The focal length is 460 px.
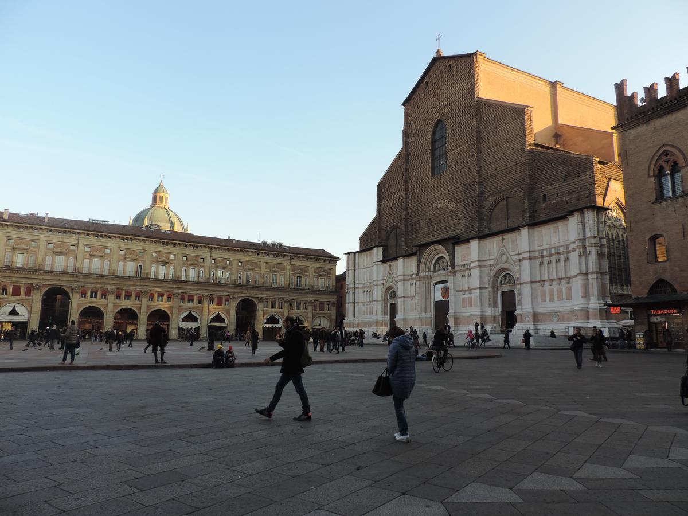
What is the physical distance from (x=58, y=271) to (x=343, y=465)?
5569 cm

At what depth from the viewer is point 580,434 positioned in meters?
6.11

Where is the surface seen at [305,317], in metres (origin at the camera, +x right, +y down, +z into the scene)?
(-5.33, 8.38, 64.56)

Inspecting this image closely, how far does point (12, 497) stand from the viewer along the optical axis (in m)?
3.64

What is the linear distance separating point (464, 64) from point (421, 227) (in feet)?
54.0

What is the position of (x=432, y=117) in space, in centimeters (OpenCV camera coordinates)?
(939, -1493, 4894)

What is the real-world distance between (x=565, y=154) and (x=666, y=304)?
14221 millimetres

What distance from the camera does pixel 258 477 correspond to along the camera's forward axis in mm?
4207

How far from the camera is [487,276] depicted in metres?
39.7

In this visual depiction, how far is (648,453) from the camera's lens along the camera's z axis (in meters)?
5.20

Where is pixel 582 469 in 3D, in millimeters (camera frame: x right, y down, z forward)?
(2391, 2116, 4621)

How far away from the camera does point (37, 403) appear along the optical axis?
25.6 ft

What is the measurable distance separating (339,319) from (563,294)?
41.2 meters

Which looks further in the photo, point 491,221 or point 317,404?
point 491,221

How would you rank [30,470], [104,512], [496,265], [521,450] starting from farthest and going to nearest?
[496,265] → [521,450] → [30,470] → [104,512]

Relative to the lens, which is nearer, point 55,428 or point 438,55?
point 55,428

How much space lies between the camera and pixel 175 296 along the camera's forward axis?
56062 millimetres

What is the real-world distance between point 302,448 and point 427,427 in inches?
82.5

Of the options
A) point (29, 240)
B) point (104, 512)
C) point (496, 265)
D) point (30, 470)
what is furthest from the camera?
point (29, 240)

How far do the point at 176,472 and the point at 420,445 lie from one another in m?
2.75

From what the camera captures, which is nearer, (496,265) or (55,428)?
(55,428)

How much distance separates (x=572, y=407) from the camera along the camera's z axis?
820 cm

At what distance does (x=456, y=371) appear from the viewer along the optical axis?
1572 cm
